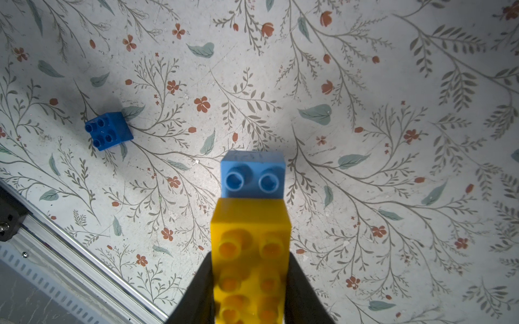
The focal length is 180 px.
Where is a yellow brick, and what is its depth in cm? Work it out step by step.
Position in the image: (249, 221)
Edge pixels: (212, 260), (288, 260)
Span in the image = 288 - 212 = 76 px
Real span ≈ 3.2 cm
Distance from the camera = focal length × real span / span in the image = 180 × 3.2 / 76 = 7.6 cm
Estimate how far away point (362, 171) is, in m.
0.198
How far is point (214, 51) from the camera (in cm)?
18.2
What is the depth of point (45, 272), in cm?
28.2
